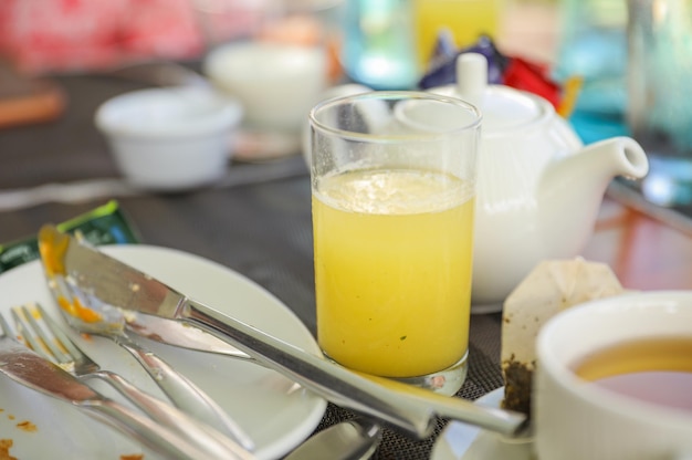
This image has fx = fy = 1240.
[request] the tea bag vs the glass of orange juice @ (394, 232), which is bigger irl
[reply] When sizing up the tea bag and the glass of orange juice @ (394, 232), the larger one is the glass of orange juice.
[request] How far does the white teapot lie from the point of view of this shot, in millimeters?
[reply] Looking through the camera, the white teapot is about 531 millimetres away.
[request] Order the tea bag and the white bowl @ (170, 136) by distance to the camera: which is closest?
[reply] When the tea bag and the white bowl @ (170, 136) are compared by distance to the camera, the closer is the tea bag.
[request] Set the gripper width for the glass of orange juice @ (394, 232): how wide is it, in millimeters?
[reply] The span of the glass of orange juice @ (394, 232) from edge to edge is 59 millimetres.
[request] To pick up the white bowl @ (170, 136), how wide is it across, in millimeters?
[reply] The real width of the white bowl @ (170, 136) is roughly 78 millimetres.
